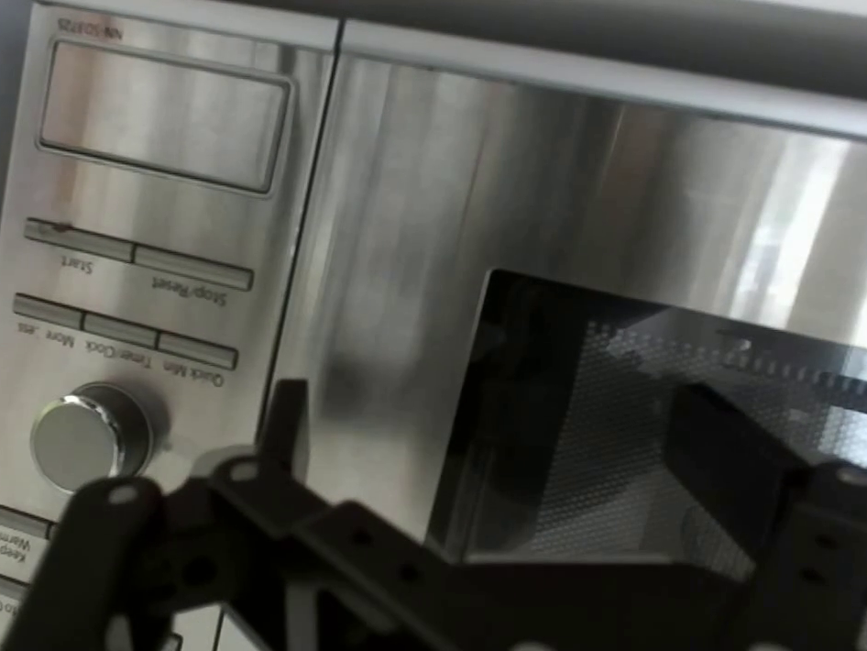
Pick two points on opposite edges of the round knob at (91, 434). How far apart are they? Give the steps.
Real size ≈ 3.0 cm
Edge pixels: (32, 451), (146, 419)
Size in pixels = √((146 - 32)² + (451 - 419)²) = 118 px
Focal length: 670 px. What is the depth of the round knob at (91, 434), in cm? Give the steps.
Distance from the camera = focal length · real size / size in pixels = 670 · 3.0 / 118 = 17.0 cm
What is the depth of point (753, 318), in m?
0.16
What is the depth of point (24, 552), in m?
0.20
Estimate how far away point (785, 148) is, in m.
0.15
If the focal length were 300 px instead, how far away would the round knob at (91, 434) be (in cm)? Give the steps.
Distance from the camera = focal length · real size / size in pixels = 300 · 3.0 / 118 = 7.6 cm
